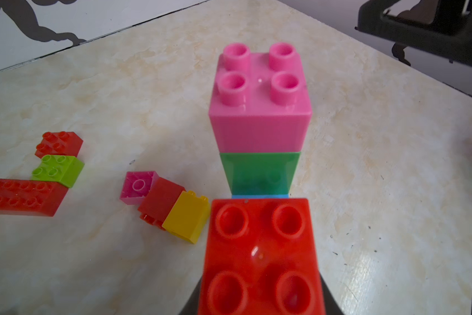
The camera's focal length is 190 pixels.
Give me the range from the camera to the pink brick at <260, 108>. [inches]
2.4 in

How wide is the pink brick at <260, 108>, for grasping purposes in inches?
1.3 in

hey which is further back, the pink-red-yellow strip or the red brick at <260, 252>
the pink-red-yellow strip

